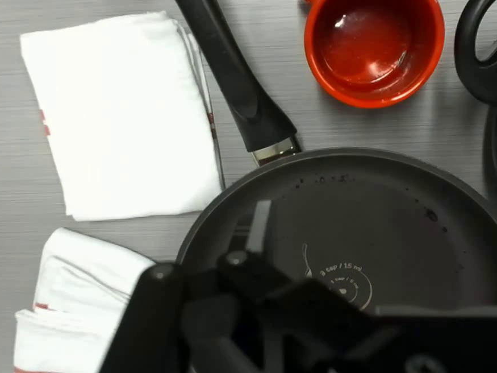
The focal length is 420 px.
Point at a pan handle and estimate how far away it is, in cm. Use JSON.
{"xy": [491, 76], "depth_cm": 24.9}
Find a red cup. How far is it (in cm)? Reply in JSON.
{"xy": [375, 24], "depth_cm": 34.4}
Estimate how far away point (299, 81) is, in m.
0.363
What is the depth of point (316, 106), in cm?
36.8
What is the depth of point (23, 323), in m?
0.424
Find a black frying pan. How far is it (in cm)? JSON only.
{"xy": [390, 231], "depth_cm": 39.2}
